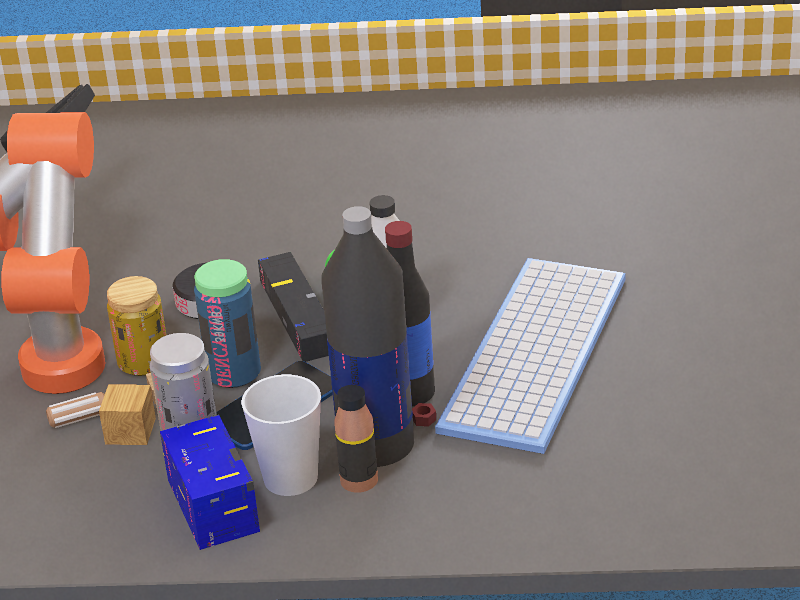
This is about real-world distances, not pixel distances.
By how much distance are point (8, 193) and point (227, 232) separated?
391 mm

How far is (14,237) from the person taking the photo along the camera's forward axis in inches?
90.30

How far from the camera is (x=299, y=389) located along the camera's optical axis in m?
2.10

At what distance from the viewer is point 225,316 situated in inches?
86.97

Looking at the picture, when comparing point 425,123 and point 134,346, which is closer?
point 134,346

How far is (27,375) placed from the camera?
2.28m

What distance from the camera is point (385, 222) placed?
7.424ft

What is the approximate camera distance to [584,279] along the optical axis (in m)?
2.39

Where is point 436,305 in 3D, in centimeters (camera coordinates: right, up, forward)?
(4.6, -0.7, 239.2)

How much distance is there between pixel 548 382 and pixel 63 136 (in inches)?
25.16

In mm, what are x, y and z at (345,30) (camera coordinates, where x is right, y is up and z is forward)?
(-81, 398, 2801)

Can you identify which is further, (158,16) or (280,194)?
(158,16)

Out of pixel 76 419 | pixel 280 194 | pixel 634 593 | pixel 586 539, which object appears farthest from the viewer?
pixel 634 593

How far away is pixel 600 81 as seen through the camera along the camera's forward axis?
2839mm

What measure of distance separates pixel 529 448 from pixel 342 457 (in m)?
0.22

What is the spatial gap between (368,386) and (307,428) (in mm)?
82

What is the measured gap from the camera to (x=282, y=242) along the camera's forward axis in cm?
253.1
